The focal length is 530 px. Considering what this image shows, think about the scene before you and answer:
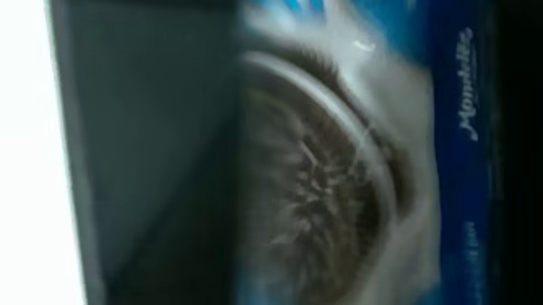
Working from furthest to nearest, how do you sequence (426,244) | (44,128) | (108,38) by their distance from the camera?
(44,128) > (108,38) > (426,244)

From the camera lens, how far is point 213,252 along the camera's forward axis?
0.461 ft

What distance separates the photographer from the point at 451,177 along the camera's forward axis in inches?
2.87

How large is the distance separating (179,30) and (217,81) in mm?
16

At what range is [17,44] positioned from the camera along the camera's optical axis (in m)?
0.422

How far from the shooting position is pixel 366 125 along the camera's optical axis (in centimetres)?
7.2

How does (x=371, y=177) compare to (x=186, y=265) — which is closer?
(x=371, y=177)

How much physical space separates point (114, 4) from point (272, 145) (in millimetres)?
73

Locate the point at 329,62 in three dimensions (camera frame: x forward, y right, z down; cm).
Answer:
(7.3, 0.8, -1.2)

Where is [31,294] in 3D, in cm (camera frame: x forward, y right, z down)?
(41.3, -18.5, 11.0)

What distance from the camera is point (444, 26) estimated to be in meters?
0.074

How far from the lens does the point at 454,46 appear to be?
0.243 ft

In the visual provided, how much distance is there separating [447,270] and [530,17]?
0.238 feet

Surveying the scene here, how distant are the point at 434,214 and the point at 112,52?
91mm

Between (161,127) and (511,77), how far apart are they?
86 mm

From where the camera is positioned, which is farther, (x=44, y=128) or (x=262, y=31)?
(x=44, y=128)

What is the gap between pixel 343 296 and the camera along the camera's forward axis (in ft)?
0.232

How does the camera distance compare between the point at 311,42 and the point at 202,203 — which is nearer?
the point at 311,42

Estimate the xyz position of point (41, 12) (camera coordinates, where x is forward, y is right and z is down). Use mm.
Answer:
(432, -182, -111)

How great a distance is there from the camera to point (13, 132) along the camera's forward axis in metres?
0.416

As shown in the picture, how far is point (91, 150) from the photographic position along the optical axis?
127mm

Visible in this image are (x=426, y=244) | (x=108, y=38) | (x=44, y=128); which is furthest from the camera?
(x=44, y=128)

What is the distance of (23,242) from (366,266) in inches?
15.84
